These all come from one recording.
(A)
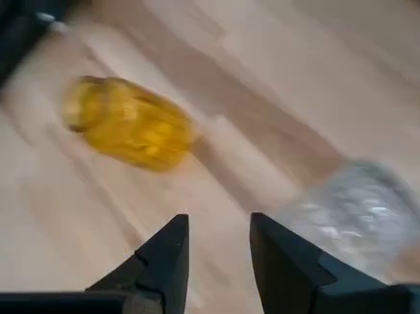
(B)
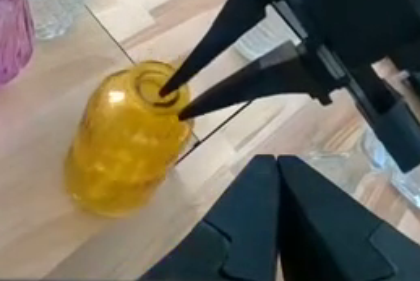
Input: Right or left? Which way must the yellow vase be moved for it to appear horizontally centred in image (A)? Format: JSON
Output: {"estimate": "right"}
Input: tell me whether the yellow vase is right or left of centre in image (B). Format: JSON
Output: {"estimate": "left"}
